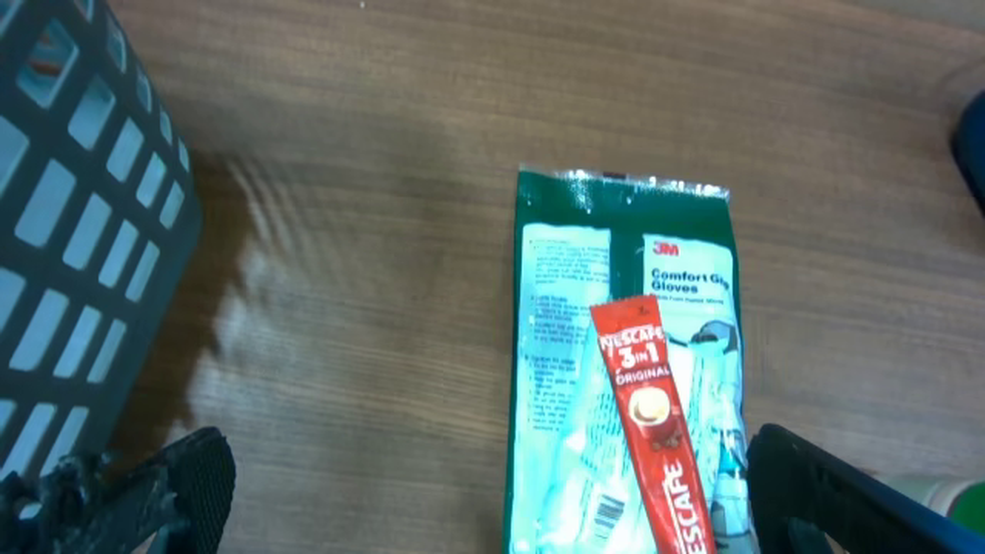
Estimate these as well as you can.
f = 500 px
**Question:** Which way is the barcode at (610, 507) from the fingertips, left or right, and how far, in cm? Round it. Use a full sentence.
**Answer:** The side offset from the fingertips to the barcode at (610, 507) works out to 5 cm right.

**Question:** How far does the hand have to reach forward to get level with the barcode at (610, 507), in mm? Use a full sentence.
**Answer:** Moving straight along its axis, the tool tip reaches the level of the barcode at (610, 507) after 83 mm.

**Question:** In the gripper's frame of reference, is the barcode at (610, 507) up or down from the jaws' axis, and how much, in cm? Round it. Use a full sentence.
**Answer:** For the arm to point straight at the barcode at (610, 507), its up/down shift in gripper coordinates is 12 cm down.

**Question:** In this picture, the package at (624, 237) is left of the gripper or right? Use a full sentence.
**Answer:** The lateral correction needed for the package at (624, 237) is to the right.

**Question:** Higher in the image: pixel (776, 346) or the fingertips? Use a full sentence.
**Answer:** In the image, pixel (776, 346) appears higher than the fingertips.

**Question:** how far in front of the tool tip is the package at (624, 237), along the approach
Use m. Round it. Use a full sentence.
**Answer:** Moving straight along its axis, the tool tip reaches the level of the package at (624, 237) after 0.20 m.

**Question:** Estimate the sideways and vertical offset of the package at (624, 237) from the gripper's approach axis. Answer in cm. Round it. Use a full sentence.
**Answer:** The sideways and vertical offset from the gripper's axis to the package at (624, 237) is 8 cm right and 4 cm down.

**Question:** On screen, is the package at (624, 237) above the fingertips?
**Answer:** Yes.

